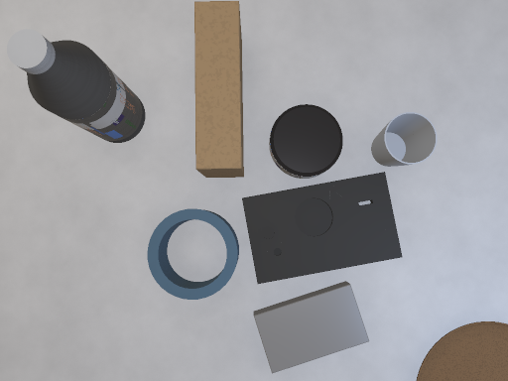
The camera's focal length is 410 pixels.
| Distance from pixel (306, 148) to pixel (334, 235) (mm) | 110 |
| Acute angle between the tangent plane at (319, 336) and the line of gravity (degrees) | 90 |
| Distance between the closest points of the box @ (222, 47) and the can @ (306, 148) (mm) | 31 |
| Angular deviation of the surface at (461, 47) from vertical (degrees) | 90 |
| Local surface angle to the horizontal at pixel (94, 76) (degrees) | 63 |
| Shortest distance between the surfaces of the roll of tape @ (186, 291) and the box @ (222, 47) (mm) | 39 |
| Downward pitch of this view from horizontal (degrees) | 86 |
